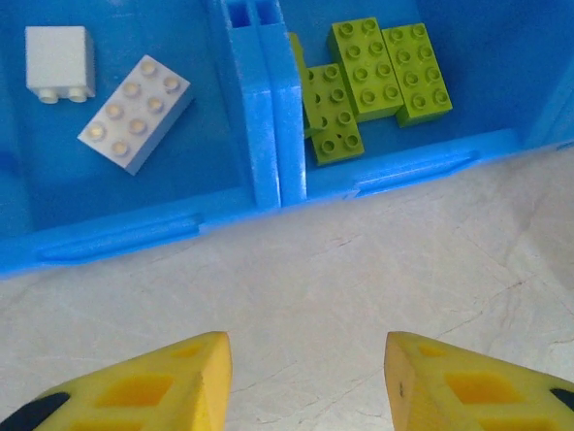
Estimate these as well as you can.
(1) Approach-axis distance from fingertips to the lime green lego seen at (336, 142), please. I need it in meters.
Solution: 0.171 meters
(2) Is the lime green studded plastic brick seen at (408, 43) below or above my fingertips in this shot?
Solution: Above
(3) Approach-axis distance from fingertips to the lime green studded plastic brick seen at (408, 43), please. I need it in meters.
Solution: 0.207 meters
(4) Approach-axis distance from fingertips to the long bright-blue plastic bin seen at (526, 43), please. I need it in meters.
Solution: 0.141 meters
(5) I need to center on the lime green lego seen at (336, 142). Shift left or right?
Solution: Right
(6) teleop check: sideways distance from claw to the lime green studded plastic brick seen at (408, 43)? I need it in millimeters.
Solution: 69 millimeters right
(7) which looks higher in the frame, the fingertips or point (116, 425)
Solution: The fingertips
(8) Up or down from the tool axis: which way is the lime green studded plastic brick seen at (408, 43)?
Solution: Up
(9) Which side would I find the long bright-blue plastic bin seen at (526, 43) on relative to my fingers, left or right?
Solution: Right
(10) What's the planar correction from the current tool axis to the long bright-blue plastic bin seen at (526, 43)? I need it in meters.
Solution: 0.113 meters right / 0.064 meters up
